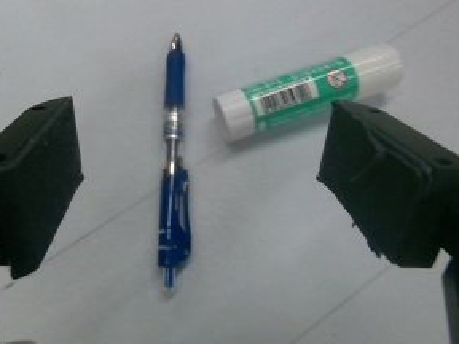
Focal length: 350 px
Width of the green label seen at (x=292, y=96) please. About 22 mm.
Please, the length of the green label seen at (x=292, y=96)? About 56 mm.
